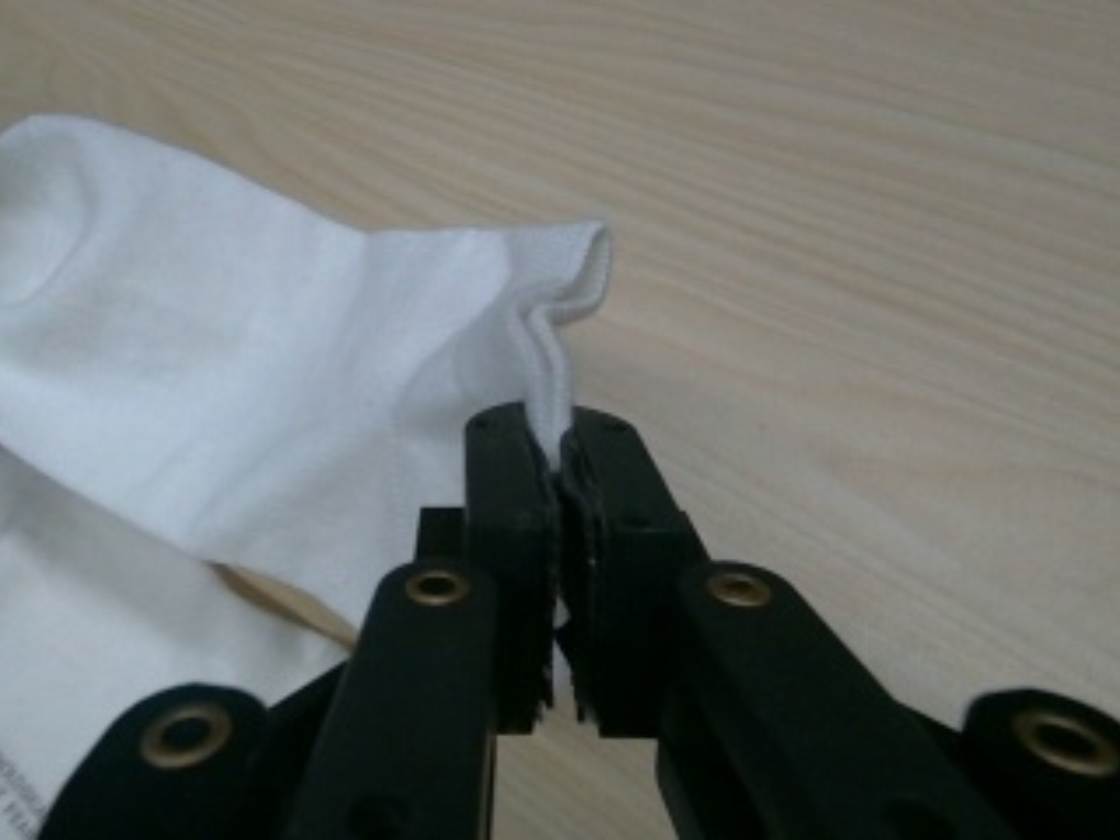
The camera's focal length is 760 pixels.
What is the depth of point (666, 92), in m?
0.249
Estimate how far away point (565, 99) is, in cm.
25.3
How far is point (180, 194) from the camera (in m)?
0.179
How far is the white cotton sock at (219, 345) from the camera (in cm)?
18.0
